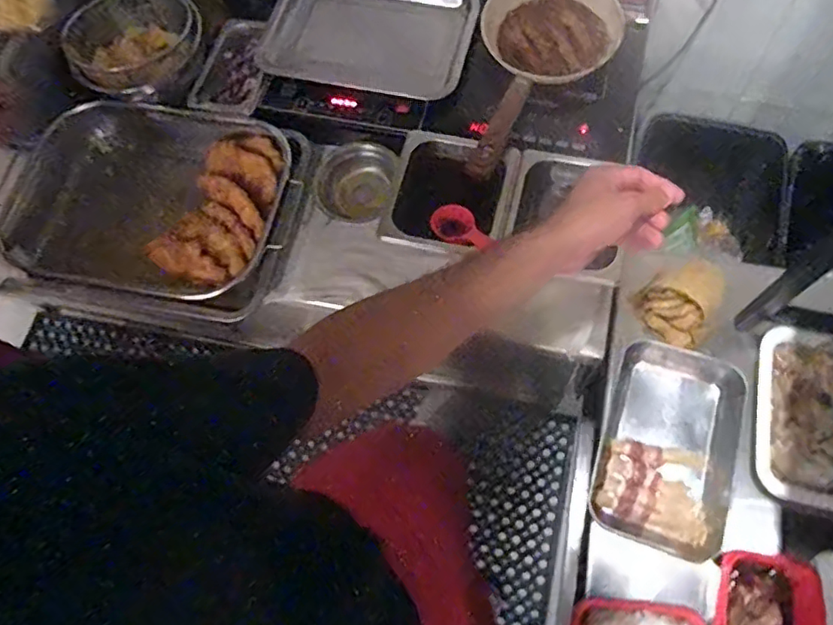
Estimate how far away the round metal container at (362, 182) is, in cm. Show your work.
Endpoints: (316, 182), (396, 181)
True size ≈ 11.8 cm
Apparent size = √((396 − 316)² + (182 − 181)²) = 80 px
Focal length ≈ 600 px
Depth = focal length × true size ÷ apparent size = 600 × 11.8 ÷ 80 = 88.5 cm
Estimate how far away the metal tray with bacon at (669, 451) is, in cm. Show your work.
Endpoints: (690, 350), (650, 546)
True size ≈ 24.3 cm
Apparent size = √((690 − 650)² + (546 − 350)²) = 200 px
Depth = focal length × true size ÷ apparent size = 600 × 24.3 ÷ 200 = 72.9 cm
